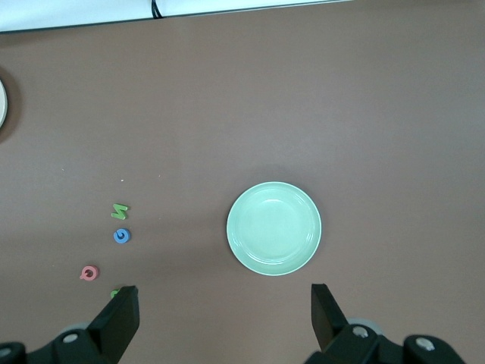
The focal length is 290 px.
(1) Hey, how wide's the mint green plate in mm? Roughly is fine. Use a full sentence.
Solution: Measured across, the mint green plate comes to 198mm.
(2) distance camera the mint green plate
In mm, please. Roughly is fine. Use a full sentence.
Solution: Relative to the camera, the mint green plate sits at a depth of 632mm.
